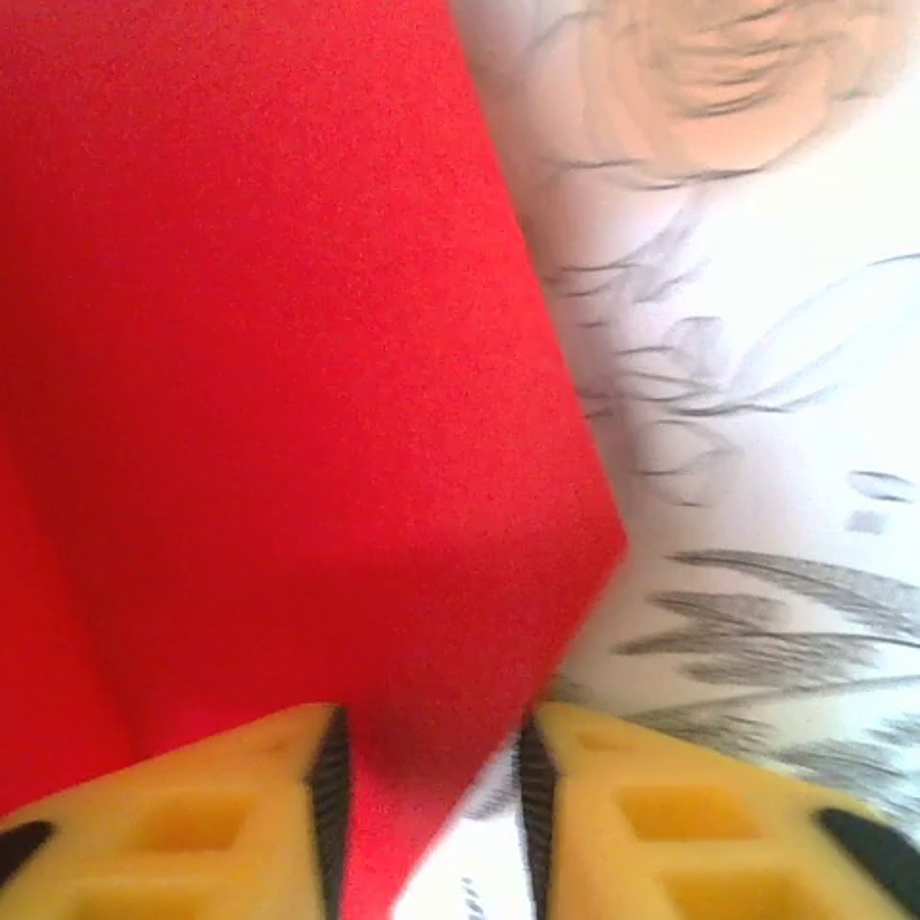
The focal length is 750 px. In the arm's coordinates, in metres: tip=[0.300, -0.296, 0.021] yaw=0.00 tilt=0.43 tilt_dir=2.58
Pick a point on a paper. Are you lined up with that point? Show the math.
Paper: pixel (769, 196)
Where the gripper would land: (444, 718)
Offset right in the image ≈ 0.034 m
Offset up in the image ≈ 0.063 m
Image right, in the arm's axes = (cos(yaw), sin(yaw)) = (cos(0.00), sin(0.00)) = (1.000, 0.000)
Image up, in the arm's axes = (-sin(yaw), cos(yaw)) = (0.000, 1.000)
Move = offset right × image right + offset up × image up = 0.034 × (1.000, 0.000) + 0.063 × (0.000, 1.000) = (0.034, 0.063) m
Goal = tip + move = (0.300, -0.296) + (0.034, 0.063) = (0.334, -0.233) m
Distance to move = √(0.034² + 0.063²) = 0.072 m
Lined up (within 0.02 m)? 0.072 ≥ 0.02, so no
